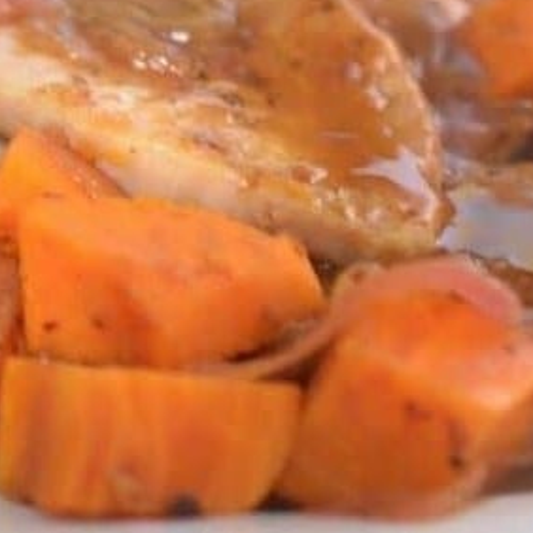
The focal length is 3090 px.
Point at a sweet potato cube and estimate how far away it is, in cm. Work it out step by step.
Location: (155, 282)
Opposite edges: (23, 275), (322, 293)
Span in the image = √((322 - 23)² + (293 - 275)²) = 300 px
Actual span ≈ 3.8 cm
Depth = focal length · actual span / span in the image = 3090 · 3.8 / 300 = 39.1 cm
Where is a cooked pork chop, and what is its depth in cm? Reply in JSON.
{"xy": [178, 82], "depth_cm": 44.4}
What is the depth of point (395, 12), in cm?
49.6
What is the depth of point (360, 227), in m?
0.419
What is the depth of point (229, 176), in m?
0.419
